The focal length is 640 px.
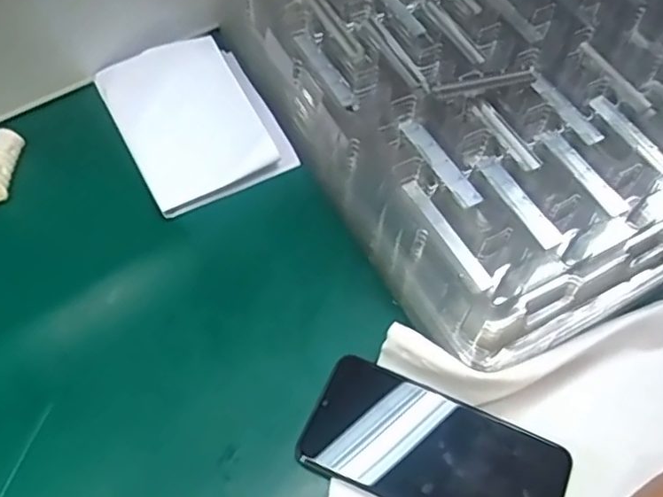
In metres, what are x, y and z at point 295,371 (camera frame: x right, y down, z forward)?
(-0.022, 0.077, 0.408)

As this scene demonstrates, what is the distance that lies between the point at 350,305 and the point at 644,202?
0.21 meters

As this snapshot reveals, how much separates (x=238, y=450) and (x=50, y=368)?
131 mm

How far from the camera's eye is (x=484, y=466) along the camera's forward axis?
37.4 cm

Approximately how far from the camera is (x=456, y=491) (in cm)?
36.8

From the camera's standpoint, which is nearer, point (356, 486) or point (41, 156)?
point (356, 486)

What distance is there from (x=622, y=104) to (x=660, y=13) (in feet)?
0.42

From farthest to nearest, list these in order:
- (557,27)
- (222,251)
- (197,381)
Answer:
1. (557,27)
2. (222,251)
3. (197,381)

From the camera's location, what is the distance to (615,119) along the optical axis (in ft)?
1.53

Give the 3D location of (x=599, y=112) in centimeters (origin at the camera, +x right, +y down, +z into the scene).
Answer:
(20.4, -10.3, 47.1)

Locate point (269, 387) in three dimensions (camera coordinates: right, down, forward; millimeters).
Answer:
(-38, 86, 404)

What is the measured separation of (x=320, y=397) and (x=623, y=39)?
383mm

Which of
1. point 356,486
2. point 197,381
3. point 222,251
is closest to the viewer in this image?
point 356,486

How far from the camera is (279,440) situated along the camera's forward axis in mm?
388

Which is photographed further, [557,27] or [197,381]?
[557,27]

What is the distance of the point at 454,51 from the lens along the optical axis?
50.3cm

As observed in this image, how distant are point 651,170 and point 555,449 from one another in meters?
0.21

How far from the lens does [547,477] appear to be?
370 mm

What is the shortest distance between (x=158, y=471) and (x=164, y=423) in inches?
1.11

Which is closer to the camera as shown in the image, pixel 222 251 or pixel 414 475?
pixel 414 475

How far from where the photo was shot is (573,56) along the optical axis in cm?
49.9

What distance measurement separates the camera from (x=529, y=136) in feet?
1.51

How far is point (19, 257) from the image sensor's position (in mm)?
457
